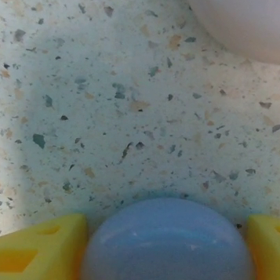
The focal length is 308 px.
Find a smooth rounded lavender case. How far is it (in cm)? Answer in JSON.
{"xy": [167, 250], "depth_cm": 7.5}
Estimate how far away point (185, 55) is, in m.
0.08
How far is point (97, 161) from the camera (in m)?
0.09
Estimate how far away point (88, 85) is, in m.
0.08
